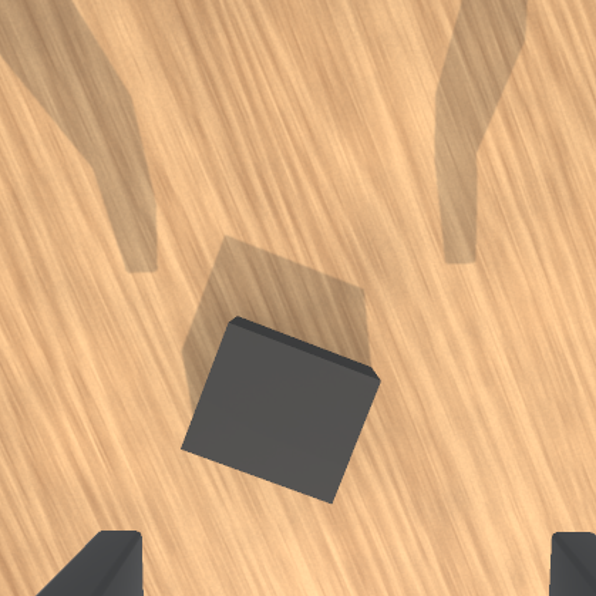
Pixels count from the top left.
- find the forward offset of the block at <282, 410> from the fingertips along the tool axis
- 5.1cm ahead.
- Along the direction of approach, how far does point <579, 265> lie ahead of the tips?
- 8.1cm or so.
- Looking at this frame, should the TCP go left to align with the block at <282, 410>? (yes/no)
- yes
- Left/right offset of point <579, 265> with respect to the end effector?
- Should be 7.0cm right.
